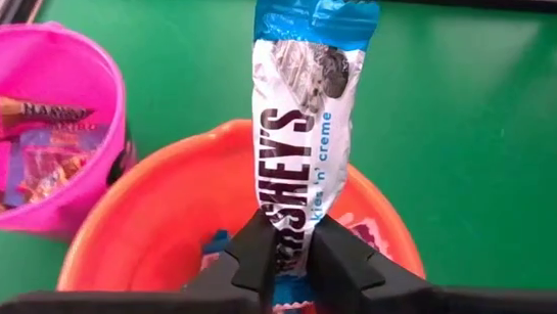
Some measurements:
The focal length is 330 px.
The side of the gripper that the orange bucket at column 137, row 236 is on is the left.
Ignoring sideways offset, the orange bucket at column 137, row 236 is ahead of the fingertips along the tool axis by 6 cm.
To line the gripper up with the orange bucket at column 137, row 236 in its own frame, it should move 8 cm left and 4 cm down.
